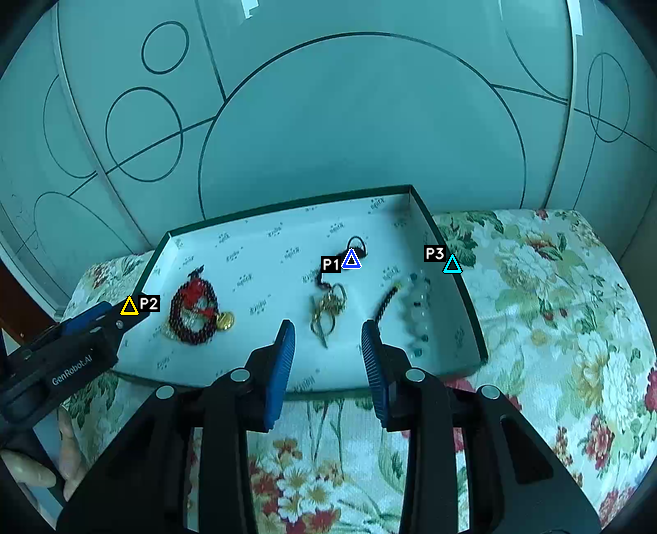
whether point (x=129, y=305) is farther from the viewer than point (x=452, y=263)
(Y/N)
N
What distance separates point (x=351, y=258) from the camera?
About 0.247 m
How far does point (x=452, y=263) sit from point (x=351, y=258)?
About 0.097 m
